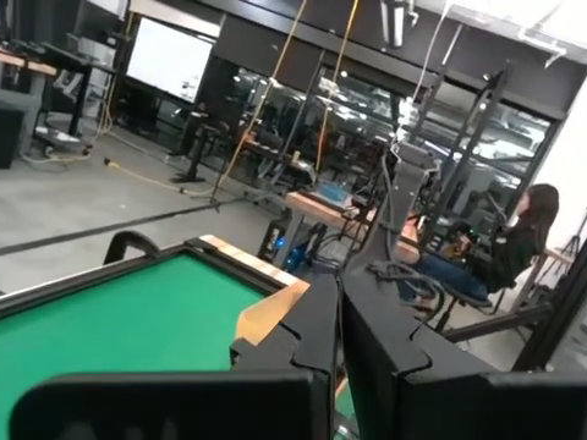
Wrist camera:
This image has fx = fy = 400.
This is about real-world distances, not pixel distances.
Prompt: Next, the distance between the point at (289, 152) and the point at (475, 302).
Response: around 282 centimeters

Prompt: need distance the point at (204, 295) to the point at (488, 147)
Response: around 449 centimeters

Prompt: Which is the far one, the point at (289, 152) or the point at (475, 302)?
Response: the point at (289, 152)

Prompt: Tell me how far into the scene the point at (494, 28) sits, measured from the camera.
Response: around 410 centimeters

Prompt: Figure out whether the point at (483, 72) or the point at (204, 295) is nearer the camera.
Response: the point at (204, 295)

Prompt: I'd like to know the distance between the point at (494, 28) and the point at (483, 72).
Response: around 44 centimeters

